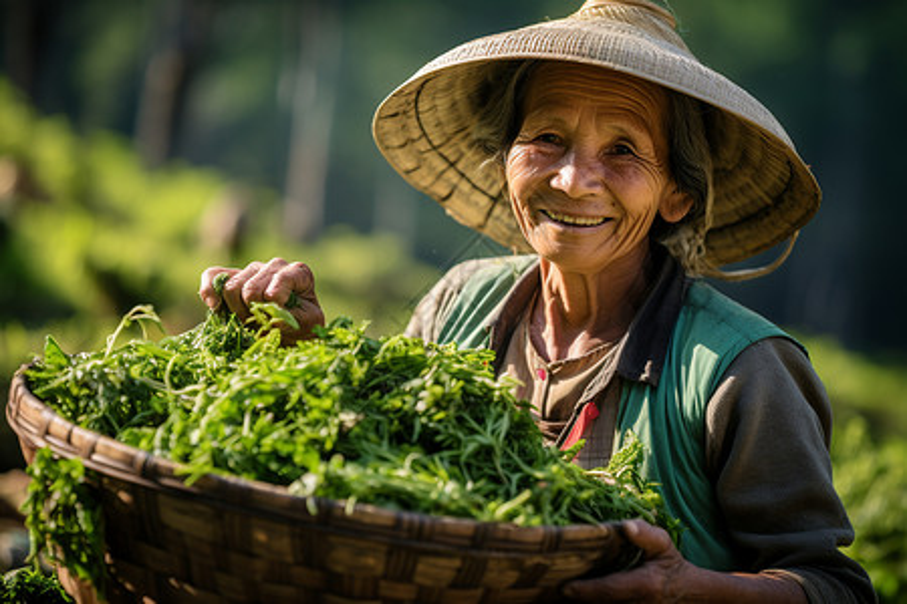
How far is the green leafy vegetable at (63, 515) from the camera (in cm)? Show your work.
Opposite edges: (73, 458), (97, 599)
Real span ≈ 24.0 cm
Span in pixels = √((97 - 73)² + (599 - 458)²) = 143 px
Focal length ≈ 930 px
Depth = focal length × real span / span in pixels = 930 × 24.0 / 143 = 156.1 cm
